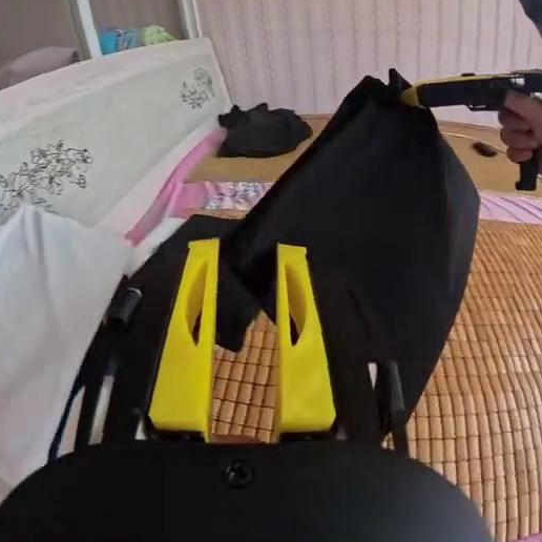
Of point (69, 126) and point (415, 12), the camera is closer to point (69, 126).
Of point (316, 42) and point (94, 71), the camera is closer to point (94, 71).
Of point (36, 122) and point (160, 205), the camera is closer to point (36, 122).
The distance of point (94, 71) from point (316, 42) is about 139.4 centimeters.
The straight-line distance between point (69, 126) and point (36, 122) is 12.7 centimeters.
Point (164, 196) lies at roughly 116.4 centimeters from the camera.
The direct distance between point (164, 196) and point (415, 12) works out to 182.3 centimeters.
